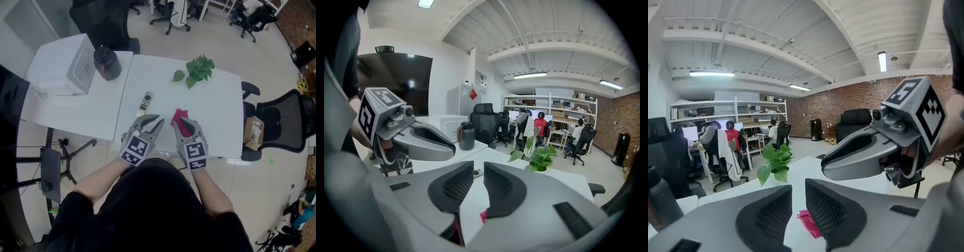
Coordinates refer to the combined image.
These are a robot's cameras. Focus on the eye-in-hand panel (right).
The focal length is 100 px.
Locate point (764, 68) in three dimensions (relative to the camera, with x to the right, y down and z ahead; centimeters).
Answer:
(-133.9, -193.9, 288.5)

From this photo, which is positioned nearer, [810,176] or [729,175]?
[810,176]

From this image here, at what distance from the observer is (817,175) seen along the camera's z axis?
0.524m

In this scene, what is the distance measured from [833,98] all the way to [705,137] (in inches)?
186.29

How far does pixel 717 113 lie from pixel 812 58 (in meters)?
3.816

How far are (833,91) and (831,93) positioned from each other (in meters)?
0.130

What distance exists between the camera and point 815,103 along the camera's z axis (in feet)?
16.554

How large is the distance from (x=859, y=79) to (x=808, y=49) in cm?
271.8

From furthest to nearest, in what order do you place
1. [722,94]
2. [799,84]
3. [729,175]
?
1. [799,84]
2. [722,94]
3. [729,175]

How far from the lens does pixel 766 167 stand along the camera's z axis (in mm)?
331

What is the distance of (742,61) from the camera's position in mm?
2168

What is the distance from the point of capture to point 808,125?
5282mm

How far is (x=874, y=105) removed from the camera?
3.678 metres

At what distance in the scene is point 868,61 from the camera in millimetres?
2605

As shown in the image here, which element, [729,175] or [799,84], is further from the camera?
[799,84]

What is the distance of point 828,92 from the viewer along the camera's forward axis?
468.6 cm

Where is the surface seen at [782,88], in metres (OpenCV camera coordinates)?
(-1.111, -1.821, 4.481)
